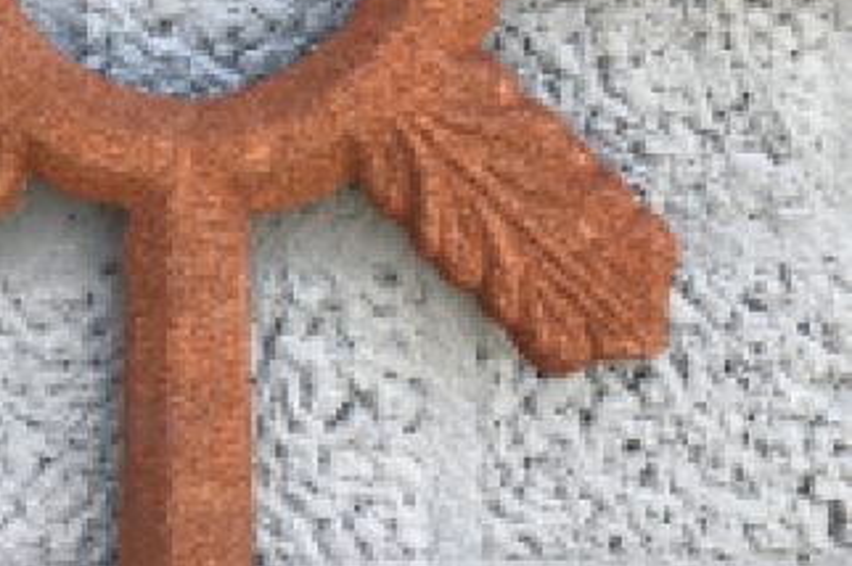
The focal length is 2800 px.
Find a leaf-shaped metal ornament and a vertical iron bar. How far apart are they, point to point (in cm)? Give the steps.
Leaf-shaped metal ornament: at (525, 218), depth ≈ 50.6 cm
Vertical iron bar: at (186, 490), depth ≈ 50.1 cm
Offset in the image plane ≈ 7.8 cm
Depth offset = 50.6 - 50.1 = 0.5 cm
Total distance = √(offset in the image plane² + depth offset²) = √(7.8² + 0.5²) = 7.8 cm
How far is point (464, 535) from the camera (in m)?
0.519
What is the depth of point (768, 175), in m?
0.524
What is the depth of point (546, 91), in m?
0.525
